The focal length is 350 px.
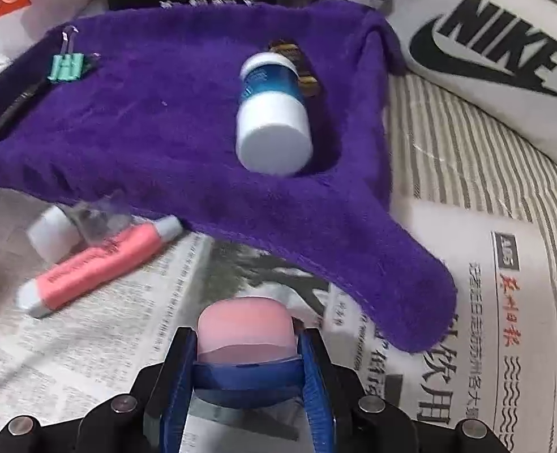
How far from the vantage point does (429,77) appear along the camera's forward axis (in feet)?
0.81

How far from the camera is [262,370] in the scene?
0.318ft

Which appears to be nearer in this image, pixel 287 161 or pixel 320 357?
pixel 320 357

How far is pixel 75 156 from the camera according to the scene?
145mm

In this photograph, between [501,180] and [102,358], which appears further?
[501,180]

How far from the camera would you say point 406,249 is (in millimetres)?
121

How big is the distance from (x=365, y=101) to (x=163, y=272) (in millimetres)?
133

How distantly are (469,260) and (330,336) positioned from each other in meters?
0.08

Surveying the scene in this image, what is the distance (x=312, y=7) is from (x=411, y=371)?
279mm

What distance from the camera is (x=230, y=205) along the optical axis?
141 mm

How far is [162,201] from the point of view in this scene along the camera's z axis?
15.1cm

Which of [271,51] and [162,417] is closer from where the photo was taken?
[162,417]

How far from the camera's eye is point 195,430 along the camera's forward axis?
0.11 meters

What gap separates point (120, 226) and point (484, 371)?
0.604ft

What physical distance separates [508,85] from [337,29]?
13.9 centimetres

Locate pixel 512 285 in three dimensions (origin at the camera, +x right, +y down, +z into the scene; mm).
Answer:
(113, 26, 138)

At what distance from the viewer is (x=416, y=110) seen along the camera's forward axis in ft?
0.75

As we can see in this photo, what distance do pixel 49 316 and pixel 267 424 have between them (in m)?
0.11

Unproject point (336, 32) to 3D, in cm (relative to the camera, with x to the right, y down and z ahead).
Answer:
(4.9, -15.7, 24.8)

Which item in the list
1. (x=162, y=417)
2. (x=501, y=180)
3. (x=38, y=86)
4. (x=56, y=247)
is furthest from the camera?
(x=38, y=86)

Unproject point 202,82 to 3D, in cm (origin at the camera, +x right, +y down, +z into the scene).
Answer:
(-5.4, -10.6, 23.6)

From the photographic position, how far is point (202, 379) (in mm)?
96

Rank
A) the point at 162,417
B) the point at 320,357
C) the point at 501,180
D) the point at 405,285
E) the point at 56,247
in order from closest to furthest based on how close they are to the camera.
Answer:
the point at 162,417
the point at 320,357
the point at 405,285
the point at 56,247
the point at 501,180
